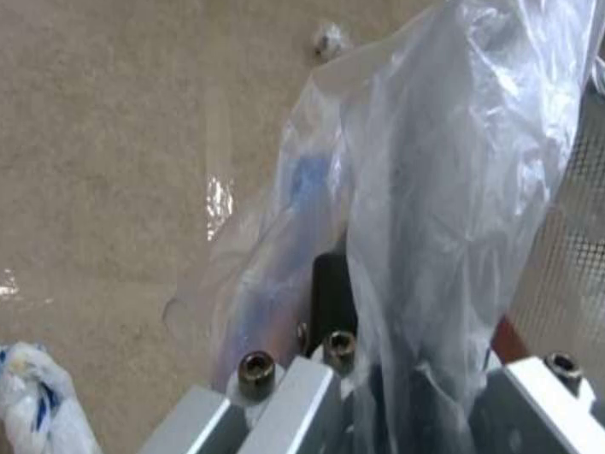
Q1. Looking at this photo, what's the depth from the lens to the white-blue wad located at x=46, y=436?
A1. 407 mm

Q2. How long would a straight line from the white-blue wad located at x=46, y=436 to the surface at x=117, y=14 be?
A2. 558 mm

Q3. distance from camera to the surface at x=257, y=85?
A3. 829 mm

